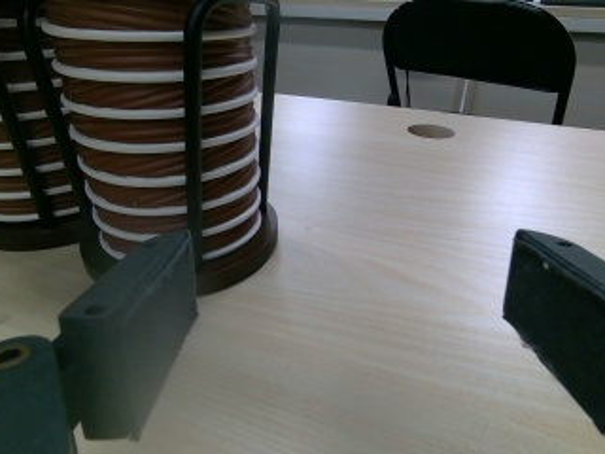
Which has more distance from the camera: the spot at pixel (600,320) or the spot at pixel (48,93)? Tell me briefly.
That would be the spot at pixel (48,93).
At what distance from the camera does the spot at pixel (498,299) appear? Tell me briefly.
7.9 in, roughly.
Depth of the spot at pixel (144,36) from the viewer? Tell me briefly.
5.8 in, roughly.
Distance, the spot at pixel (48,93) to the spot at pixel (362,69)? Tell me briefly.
My estimate is 60.3 in.
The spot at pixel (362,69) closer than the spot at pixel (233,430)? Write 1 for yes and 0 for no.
0
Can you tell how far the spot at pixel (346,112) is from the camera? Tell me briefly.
It's roughly 19.4 in from the lens.
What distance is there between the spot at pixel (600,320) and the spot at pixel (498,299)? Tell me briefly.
roughly 5.5 in
